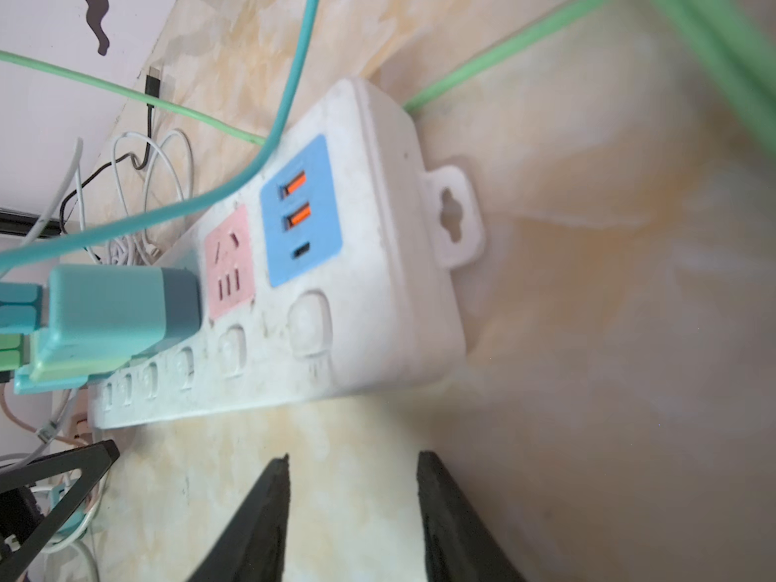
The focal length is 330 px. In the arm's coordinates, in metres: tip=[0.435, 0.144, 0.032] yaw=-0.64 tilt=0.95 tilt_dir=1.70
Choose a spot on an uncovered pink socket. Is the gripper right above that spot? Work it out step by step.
Uncovered pink socket: pixel (229, 278)
Where the gripper would land: (389, 455)
Gap right in the image ≈ -0.047 m
Gap up in the image ≈ 0.057 m
Image right, in the arm's axes = (cos(yaw), sin(yaw)) = (cos(-0.64), sin(-0.64)) = (0.802, -0.597)
Image up, in the arm's axes = (-sin(yaw), cos(yaw)) = (0.597, 0.802)
Move = gap right × image right + gap up × image up = -0.047 × (0.802, -0.597) + 0.057 × (0.597, 0.802) = (-0.004, 0.074) m
New position = tip + move = (0.435, 0.144) + (-0.004, 0.074) = (0.431, 0.218) m
Distance to move = √((-0.004)² + 0.074²) = 0.074 m
Lined up (within 0.02 m)? 0.074 ≥ 0.02, so no
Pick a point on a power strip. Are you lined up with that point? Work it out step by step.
Power strip: pixel (383, 288)
Where the gripper would land: (389, 455)
Gap right in the image ≈ 0.022 m
Gap up in the image ≈ 0.046 m
Image right, in the arm's axes = (cos(yaw), sin(yaw)) = (cos(-0.64), sin(-0.64)) = (0.802, -0.597)
Image up, in the arm's axes = (-sin(yaw), cos(yaw)) = (0.597, 0.802)
Move = gap right × image right + gap up × image up = 0.022 × (0.802, -0.597) + 0.046 × (0.597, 0.802) = (0.045, 0.024) m
New position = tip + move = (0.435, 0.144) + (0.045, 0.024) = (0.480, 0.168) m
Distance to move = √(0.045² + 0.024²) = 0.051 m
Lined up (within 0.02 m)? 0.051 ≥ 0.02, so no
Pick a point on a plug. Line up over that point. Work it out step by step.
Plug: pixel (116, 303)
Where the gripper would land: (389, 455)
Gap right in the image ≈ -0.070 m
Gap up in the image ≈ 0.047 m
Image right, in the arm's axes = (cos(yaw), sin(yaw)) = (cos(-0.64), sin(-0.64)) = (0.802, -0.597)
Image up, in the arm's axes = (-sin(yaw), cos(yaw)) = (0.597, 0.802)
Move = gap right × image right + gap up × image up = -0.070 × (0.802, -0.597) + 0.047 × (0.597, 0.802) = (-0.028, 0.079) m
New position = tip + move = (0.435, 0.144) + (-0.028, 0.079) = (0.407, 0.223) m
Distance to move = √((-0.028)² + 0.079²) = 0.084 m
Lined up to begin with (within 0.02 m)? 0.084 ≥ 0.02, so no
